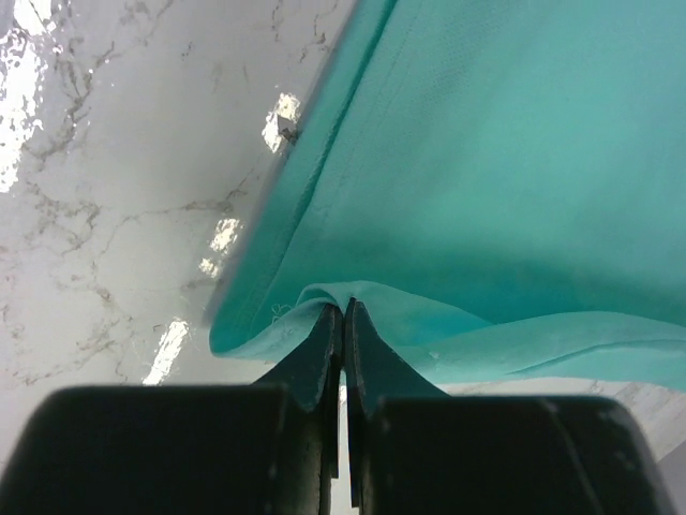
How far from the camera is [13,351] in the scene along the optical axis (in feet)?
0.490

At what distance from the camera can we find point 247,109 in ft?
0.430

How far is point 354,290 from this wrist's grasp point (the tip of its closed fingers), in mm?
41

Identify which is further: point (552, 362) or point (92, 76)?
point (552, 362)

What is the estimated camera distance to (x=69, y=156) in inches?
4.73

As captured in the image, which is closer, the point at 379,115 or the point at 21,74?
the point at 21,74

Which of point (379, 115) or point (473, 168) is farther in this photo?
point (473, 168)

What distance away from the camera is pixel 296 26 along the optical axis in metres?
0.122

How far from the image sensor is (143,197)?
0.135 m

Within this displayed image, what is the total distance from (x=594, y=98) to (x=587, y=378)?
0.788 feet

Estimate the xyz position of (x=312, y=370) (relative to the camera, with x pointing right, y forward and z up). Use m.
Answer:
(-0.007, 0.086, -0.023)

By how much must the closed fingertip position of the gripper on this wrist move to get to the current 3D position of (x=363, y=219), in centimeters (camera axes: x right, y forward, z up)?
(0.8, 2.4, 3.5)

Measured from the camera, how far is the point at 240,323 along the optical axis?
179 millimetres

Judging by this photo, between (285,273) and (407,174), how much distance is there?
0.209 ft

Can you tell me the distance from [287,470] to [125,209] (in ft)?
0.402

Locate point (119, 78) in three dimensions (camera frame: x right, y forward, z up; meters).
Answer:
(-0.063, 0.114, 0.049)

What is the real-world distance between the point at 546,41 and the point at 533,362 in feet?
0.634

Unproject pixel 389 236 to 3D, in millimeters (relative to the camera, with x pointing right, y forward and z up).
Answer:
(18, 183, 10)

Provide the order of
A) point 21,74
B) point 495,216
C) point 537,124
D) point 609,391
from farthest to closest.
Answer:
point 609,391 > point 495,216 > point 537,124 > point 21,74

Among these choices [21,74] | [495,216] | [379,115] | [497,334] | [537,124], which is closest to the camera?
[21,74]

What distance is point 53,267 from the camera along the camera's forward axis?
13.7 centimetres

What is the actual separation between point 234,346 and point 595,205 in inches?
7.78

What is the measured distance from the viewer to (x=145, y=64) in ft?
0.374

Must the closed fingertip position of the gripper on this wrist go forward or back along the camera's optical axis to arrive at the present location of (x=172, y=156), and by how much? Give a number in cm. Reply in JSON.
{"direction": "back", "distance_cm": 1.9}

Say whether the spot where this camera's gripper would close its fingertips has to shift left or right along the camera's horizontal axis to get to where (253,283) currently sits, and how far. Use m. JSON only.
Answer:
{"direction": "left", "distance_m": 0.037}

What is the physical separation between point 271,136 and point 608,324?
26.4cm

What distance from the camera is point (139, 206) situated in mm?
136
